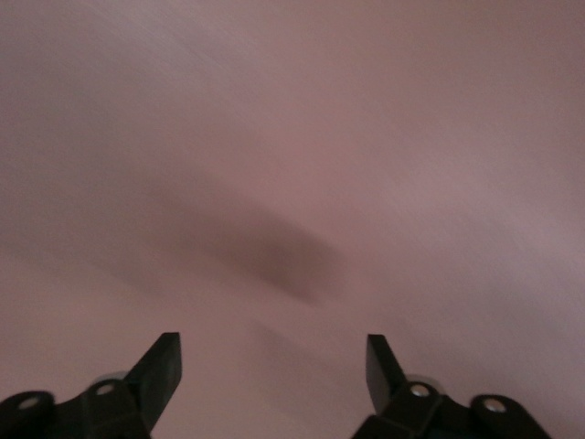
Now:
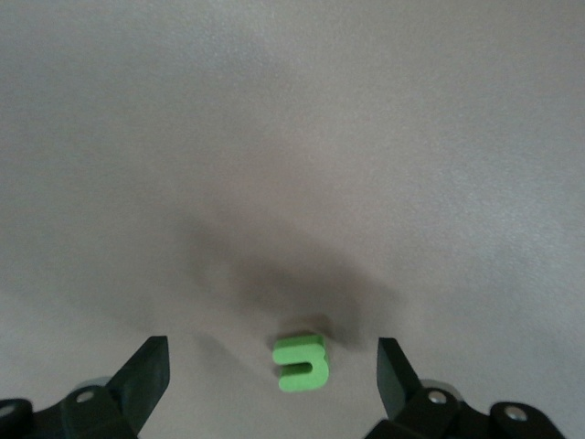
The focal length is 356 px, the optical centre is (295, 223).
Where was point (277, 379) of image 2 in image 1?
out of view
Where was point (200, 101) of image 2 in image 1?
[260, 385]
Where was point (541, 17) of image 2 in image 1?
[476, 328]
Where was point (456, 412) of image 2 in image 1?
on the gripper
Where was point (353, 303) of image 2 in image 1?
out of view
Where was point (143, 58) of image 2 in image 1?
[220, 363]
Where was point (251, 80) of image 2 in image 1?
[294, 372]
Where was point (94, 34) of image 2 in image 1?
[186, 351]
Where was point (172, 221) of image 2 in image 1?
out of view
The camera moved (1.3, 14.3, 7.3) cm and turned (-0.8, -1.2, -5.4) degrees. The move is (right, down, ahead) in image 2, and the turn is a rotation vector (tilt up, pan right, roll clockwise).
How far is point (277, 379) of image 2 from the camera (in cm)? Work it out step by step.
Match in image 1: out of view, so can't triangulate
Depth by eye ≈ 16.8 cm
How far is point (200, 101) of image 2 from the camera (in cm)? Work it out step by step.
Match in image 1: (260, 385)
Lens distortion: small
Corrected for the turn = (260, 385) rotated by (0.8, 1.2, 5.4) degrees = (253, 375)
Disparity in y = 375 - 101 = 274 px
Pixels from centre = 375 - 223 = 152 px
Depth = (focal length × move down - pixels from centre × move ahead) / disparity = (356 × 14.3 - 152 × 7.3) / 274 = (5090.8 - 1109.6) / 274 = 3981.2 / 274 = 14.5 cm
